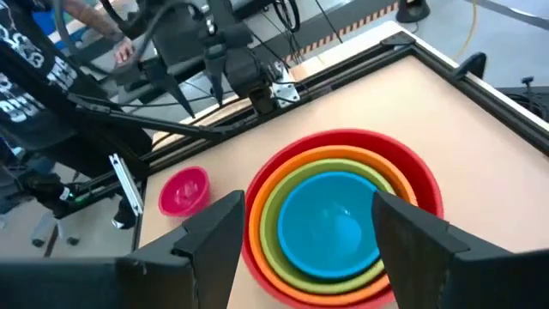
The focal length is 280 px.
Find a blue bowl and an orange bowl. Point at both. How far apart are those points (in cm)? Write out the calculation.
Blue bowl: at (327, 236), depth ≈ 42.6 cm
Orange bowl: at (340, 151), depth ≈ 43.2 cm
Gap in the image plane ≈ 13.2 cm
Depth gap = 43.2 - 42.6 = 0.6 cm
Straight-line distance = √(gap in the image plane² + depth gap²) = √(13.2² + 0.6²) = 13.2 cm
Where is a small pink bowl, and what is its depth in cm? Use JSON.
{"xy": [184, 200], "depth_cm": 60.5}
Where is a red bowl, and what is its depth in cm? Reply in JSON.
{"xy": [363, 138], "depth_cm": 42.4}
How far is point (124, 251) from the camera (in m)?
1.85
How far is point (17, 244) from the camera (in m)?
2.31
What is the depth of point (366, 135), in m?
0.42
